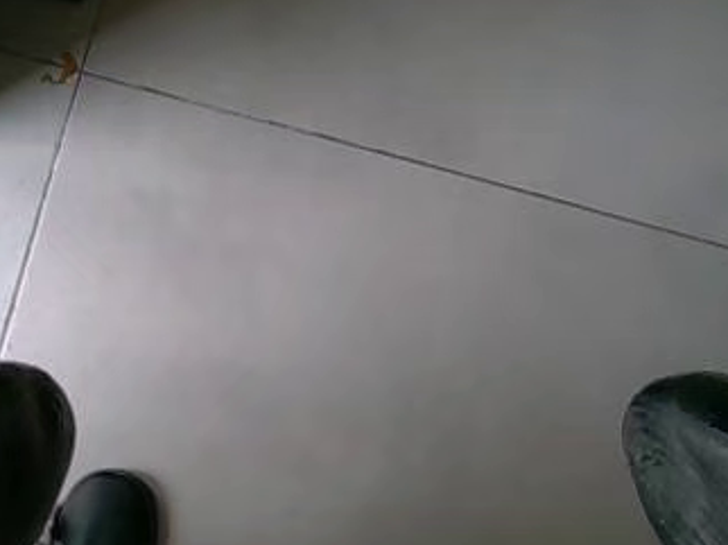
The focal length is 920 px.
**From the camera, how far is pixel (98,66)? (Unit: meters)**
It's roughly 0.680 m from the lens.

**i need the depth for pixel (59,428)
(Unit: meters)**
Somewhere near 0.100 m.

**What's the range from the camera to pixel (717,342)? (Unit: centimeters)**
Pixel (717,342) sits about 72.2 cm away.

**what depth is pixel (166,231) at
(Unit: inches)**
Roughly 26.4 in from the viewpoint.

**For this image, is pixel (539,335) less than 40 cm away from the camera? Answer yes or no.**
no

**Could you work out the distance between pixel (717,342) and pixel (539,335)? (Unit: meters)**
roughly 0.138 m

